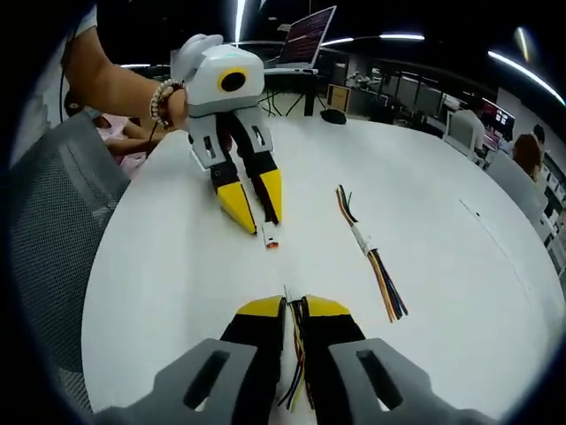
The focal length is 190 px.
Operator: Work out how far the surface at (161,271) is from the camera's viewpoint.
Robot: 0.129 metres.
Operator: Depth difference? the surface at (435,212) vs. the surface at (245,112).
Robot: 0.041 metres.
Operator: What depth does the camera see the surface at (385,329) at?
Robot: 0.106 metres.
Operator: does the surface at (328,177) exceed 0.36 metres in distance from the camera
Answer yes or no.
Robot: No.
